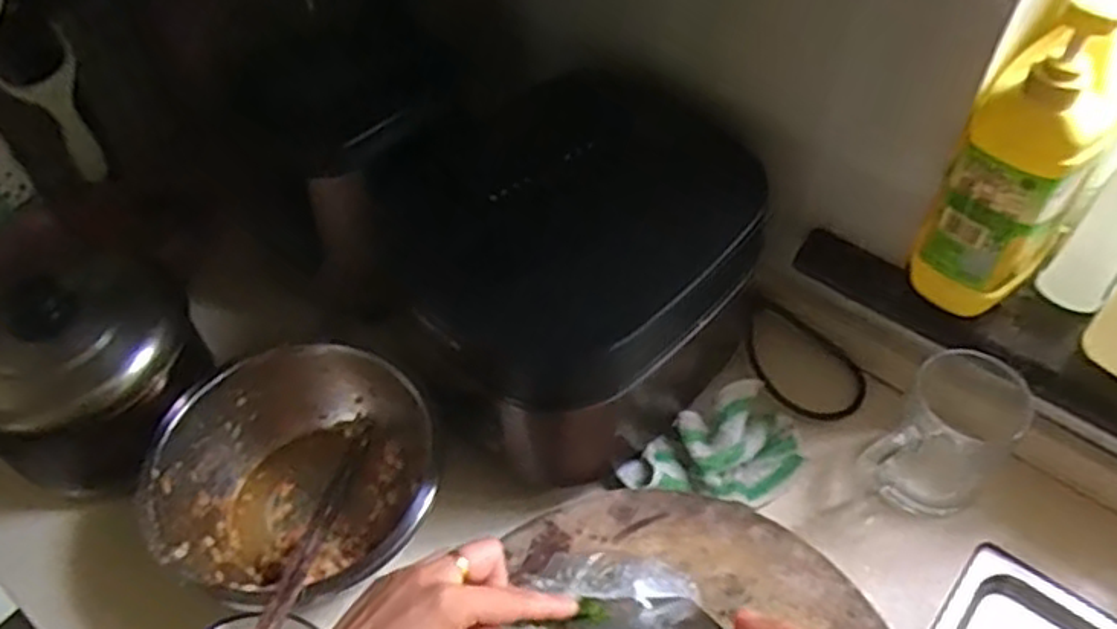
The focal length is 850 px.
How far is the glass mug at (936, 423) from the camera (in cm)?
64.1
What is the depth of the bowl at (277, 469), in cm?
64.7
